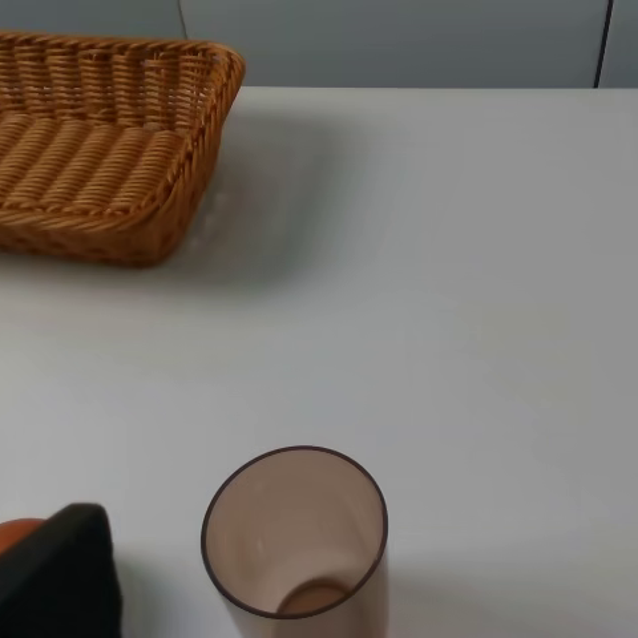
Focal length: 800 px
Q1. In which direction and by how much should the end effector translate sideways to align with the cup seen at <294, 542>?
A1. Left 5 cm

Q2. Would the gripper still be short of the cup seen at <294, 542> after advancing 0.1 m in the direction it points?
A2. Yes

